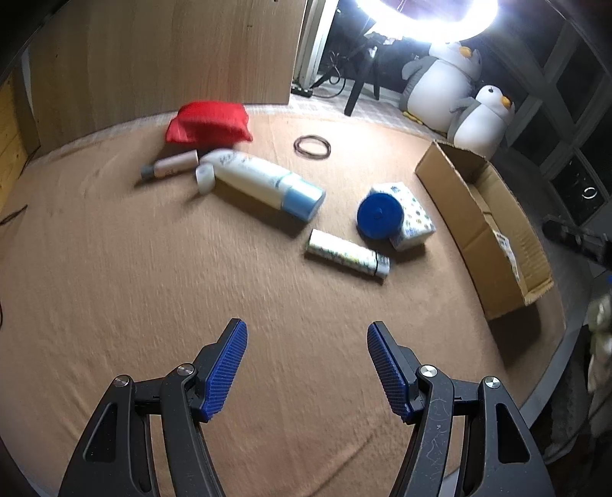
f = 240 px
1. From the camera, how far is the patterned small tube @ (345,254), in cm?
21.2 cm
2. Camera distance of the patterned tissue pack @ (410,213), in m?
0.234 m
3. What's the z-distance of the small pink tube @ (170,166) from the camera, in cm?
21.9 cm
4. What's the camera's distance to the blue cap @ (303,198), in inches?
8.4 in
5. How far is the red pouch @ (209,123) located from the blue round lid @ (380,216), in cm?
21.9 cm
